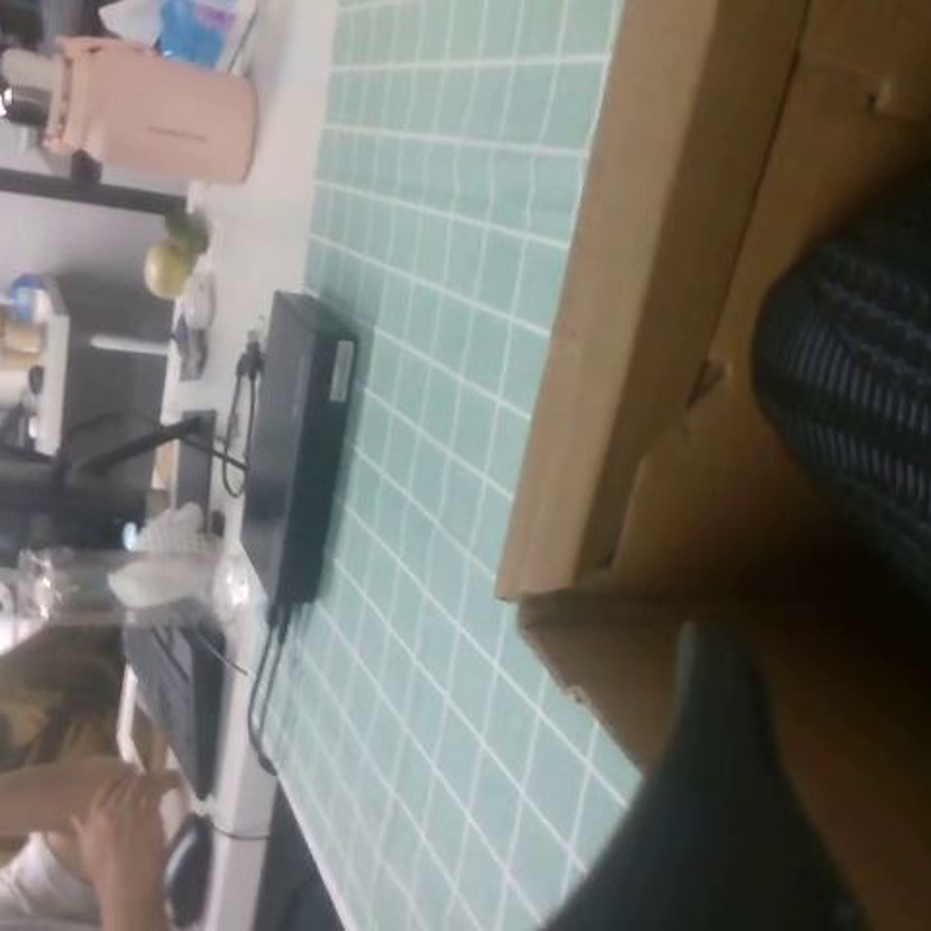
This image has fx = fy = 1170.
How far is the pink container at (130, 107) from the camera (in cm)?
121.2
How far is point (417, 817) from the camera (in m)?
0.689
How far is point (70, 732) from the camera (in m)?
2.998
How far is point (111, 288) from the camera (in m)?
4.400
